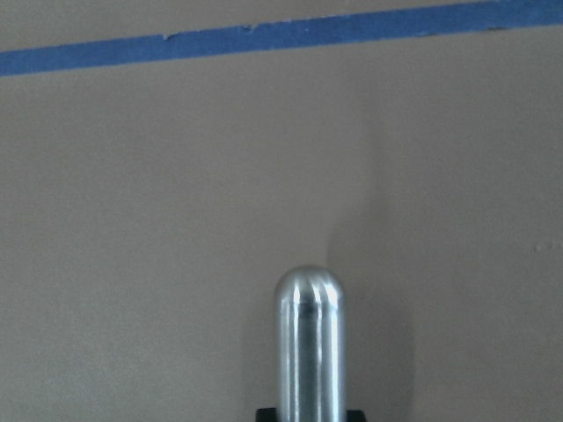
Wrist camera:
Prompt: distance from camera to the surface at (25,113) in inches? Return JSON.
Response: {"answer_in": 6.8}

Prompt: If you measured straight from the surface at (131,221) to the surface at (494,276) with a ruler, what would you get in inches? Return JSON.
Response: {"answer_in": 5.8}

Prompt: From where the camera sits, does the surface at (460,44) lie nearer than the surface at (131,221)? Return JSON.
Response: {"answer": true}

Prompt: Quick one: depth of the surface at (494,276) in inches? Return JSON.
Response: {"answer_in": 6.1}

